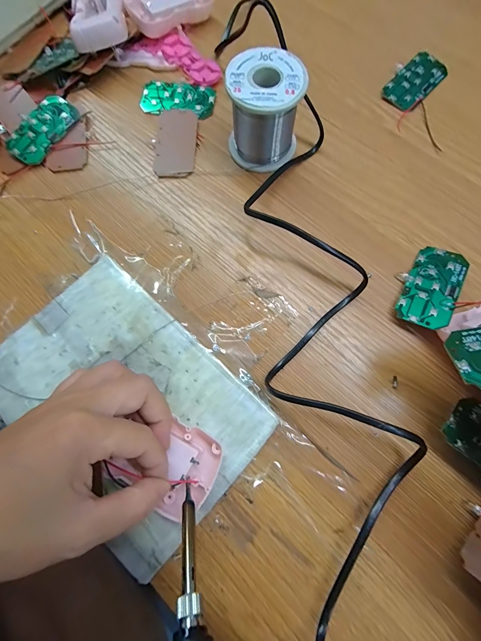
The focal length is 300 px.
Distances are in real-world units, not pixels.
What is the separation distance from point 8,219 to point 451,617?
1.490 feet

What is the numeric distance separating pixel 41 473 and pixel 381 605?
220 mm

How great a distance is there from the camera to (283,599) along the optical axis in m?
0.192

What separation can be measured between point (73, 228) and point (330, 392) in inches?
10.33

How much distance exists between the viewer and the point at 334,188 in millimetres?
269

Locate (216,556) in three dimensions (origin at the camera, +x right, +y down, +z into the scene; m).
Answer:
(-0.016, 0.159, 0.200)

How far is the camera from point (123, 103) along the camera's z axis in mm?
308

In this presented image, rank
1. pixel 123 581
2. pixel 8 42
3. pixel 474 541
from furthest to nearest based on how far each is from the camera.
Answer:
pixel 8 42, pixel 123 581, pixel 474 541

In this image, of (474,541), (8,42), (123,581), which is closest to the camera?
(474,541)

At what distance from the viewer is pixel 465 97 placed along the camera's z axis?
11.80 inches

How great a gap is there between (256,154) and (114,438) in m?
0.260

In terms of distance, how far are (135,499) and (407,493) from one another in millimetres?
180

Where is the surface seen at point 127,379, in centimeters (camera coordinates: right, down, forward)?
(-6.9, 3.6, 18.1)

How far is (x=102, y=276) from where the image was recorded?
0.249 m

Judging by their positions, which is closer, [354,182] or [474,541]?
[474,541]

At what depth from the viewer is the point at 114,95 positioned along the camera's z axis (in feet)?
1.021

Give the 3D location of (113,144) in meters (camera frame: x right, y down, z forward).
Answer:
(-0.124, -0.172, 0.288)

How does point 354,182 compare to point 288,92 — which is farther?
point 354,182

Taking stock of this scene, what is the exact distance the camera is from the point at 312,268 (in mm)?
252

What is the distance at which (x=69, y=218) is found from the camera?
27.1 cm

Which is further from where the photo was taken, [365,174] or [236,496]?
[365,174]

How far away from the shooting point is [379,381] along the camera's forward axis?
8.90 inches

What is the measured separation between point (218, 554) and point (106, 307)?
0.197m
